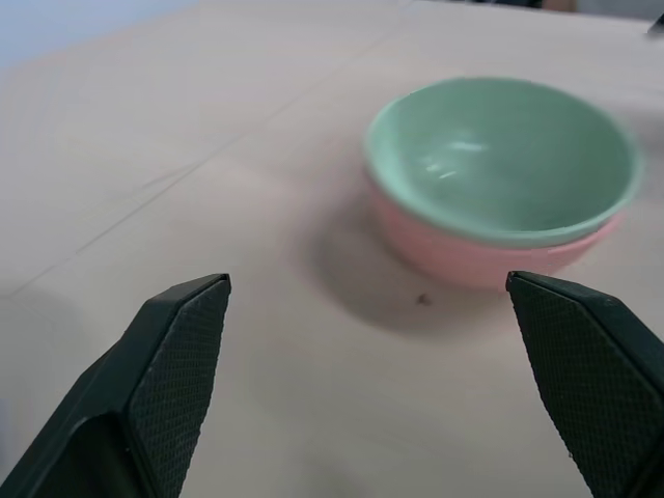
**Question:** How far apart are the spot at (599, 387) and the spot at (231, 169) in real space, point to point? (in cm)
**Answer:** 31.9

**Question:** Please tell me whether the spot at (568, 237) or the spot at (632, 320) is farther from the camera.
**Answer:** spot at (568, 237)

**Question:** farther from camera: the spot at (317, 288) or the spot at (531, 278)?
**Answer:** spot at (317, 288)

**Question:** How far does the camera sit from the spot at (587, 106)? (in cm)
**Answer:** 23.2

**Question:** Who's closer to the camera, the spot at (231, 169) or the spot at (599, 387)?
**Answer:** spot at (599, 387)

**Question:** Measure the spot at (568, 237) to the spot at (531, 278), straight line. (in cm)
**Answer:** 10.0

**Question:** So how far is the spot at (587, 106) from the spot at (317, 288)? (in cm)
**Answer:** 18.8

